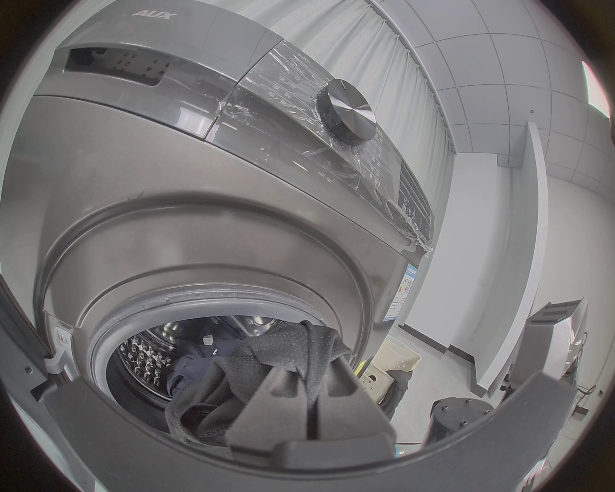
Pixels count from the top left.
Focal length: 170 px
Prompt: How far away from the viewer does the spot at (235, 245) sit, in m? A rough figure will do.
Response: 0.12

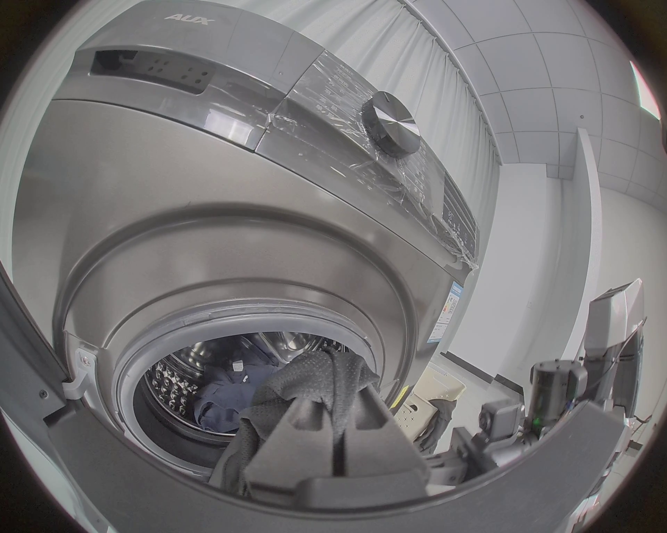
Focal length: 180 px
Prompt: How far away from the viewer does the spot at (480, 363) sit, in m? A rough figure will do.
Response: 1.57

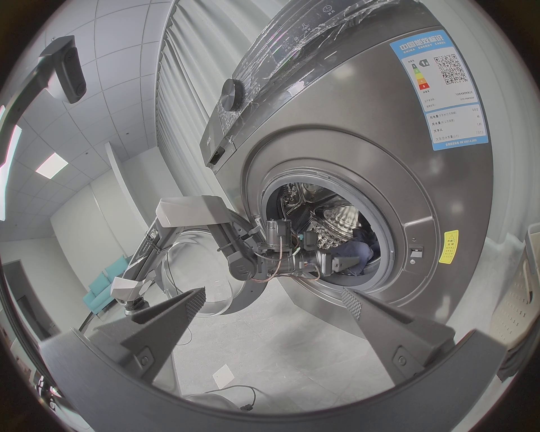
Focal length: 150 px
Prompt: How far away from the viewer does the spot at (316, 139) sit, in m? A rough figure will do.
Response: 0.18

